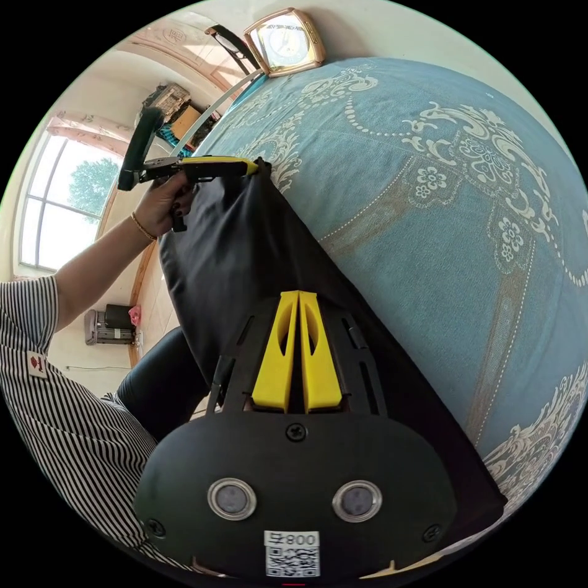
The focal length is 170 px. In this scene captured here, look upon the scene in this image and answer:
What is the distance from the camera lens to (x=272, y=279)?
0.249 metres

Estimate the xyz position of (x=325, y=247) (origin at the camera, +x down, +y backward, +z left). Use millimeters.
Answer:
(-66, -237, -44)

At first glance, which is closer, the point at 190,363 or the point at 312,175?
the point at 312,175

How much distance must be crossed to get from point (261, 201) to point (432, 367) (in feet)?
1.140

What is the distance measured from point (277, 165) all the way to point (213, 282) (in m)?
0.285

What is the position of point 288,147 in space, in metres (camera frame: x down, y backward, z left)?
(-0.339, -0.317, 0.014)

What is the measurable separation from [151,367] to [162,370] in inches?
1.55

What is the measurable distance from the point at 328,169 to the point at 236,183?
8.50 inches

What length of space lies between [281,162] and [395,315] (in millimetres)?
370

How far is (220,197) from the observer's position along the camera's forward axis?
0.367 m

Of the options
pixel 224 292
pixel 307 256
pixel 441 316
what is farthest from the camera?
pixel 224 292

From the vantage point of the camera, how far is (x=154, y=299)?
2390 millimetres

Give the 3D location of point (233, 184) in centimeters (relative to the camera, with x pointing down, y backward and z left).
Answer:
(-25.7, -34.7, 14.3)

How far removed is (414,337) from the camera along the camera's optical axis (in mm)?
160

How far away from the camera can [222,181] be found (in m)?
0.363

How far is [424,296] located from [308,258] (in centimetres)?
14.9

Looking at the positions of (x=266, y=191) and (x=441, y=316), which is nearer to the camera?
(x=441, y=316)

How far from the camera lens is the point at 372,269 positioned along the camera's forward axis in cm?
19.7

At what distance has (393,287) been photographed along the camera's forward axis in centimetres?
18.2

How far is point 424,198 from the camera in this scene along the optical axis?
0.170m

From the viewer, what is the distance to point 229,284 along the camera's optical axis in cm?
29.3

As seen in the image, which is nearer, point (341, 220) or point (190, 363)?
point (341, 220)

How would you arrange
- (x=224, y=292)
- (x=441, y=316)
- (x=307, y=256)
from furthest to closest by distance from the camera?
(x=224, y=292) > (x=307, y=256) > (x=441, y=316)
